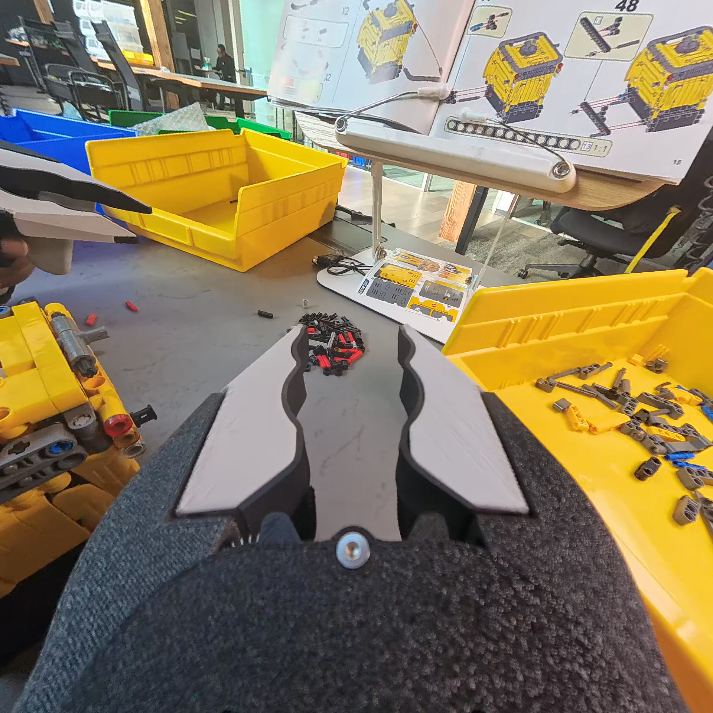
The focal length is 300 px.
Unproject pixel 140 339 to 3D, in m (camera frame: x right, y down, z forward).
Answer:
(-0.195, -0.015, 0.271)

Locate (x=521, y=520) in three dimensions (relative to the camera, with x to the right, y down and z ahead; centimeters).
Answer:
(3.3, 3.3, 6.0)

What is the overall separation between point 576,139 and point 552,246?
3253 millimetres

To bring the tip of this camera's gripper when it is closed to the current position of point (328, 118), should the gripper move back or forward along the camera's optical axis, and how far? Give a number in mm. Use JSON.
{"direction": "forward", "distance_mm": 145}

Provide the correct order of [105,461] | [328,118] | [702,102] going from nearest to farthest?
[105,461]
[702,102]
[328,118]

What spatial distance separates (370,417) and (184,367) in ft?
0.532

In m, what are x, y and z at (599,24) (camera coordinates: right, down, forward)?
(0.172, -0.235, 0.212)

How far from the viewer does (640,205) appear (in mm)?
1615

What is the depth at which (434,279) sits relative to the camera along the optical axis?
406mm

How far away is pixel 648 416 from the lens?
0.843 ft

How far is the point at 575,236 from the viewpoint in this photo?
5.850ft

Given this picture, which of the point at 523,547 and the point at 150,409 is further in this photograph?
the point at 150,409

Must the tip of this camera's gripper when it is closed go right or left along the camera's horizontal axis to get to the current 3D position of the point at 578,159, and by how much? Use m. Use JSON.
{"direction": "right", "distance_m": 0.168}

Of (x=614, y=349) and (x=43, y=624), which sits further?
(x=614, y=349)

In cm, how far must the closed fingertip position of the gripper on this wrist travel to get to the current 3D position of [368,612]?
12.0

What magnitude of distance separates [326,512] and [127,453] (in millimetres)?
111

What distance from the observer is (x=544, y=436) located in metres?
0.238

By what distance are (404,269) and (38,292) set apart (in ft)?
1.346

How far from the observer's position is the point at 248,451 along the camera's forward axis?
0.074 meters

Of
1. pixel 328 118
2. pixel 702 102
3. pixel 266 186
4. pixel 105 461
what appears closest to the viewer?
pixel 105 461

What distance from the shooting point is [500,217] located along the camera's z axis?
10.976 feet

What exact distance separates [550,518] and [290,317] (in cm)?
29.6

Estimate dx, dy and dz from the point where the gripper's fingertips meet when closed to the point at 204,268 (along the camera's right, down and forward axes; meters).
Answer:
(-0.193, -0.098, 0.228)

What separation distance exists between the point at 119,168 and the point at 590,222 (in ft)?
7.560

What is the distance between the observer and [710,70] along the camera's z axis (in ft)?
0.640

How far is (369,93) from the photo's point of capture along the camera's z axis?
263mm

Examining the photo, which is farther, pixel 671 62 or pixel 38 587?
pixel 671 62
